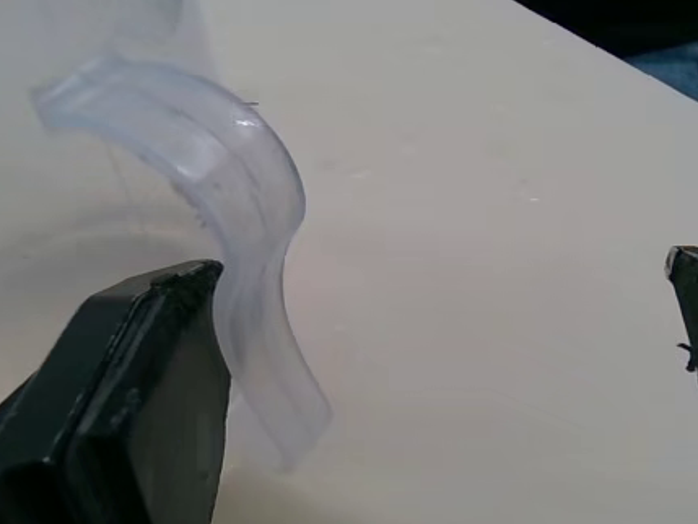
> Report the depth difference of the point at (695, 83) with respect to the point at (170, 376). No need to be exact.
Approximately 21 inches.
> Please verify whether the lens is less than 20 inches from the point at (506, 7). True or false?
True.
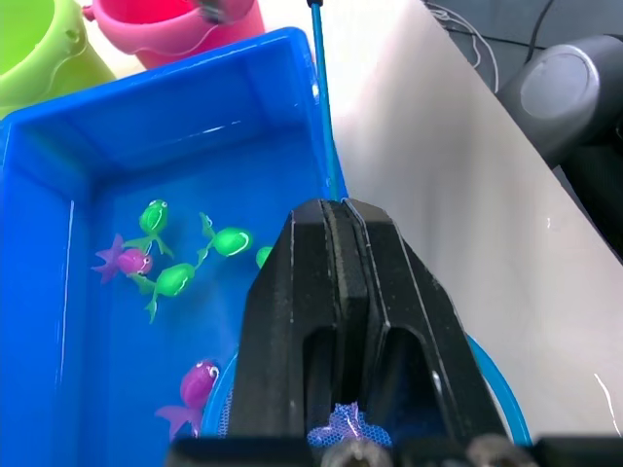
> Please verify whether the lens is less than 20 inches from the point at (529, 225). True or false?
True.
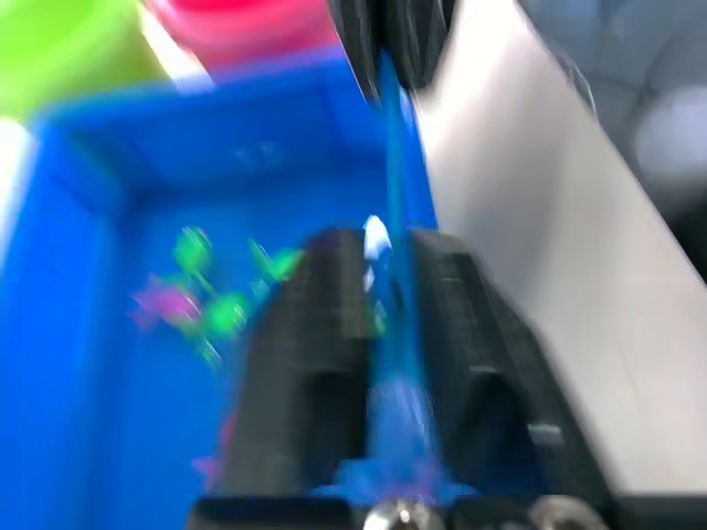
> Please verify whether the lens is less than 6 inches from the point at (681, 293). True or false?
False.
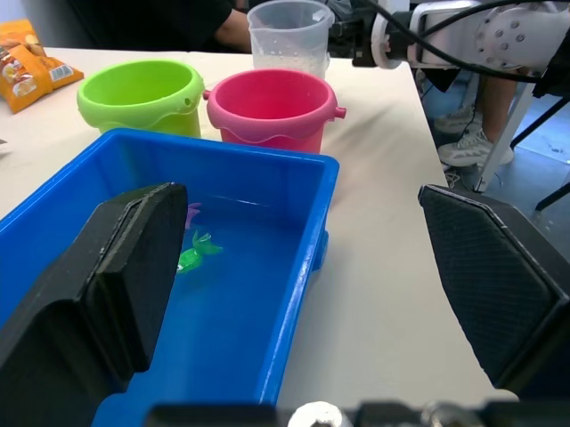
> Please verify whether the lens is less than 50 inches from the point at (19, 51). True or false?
True.
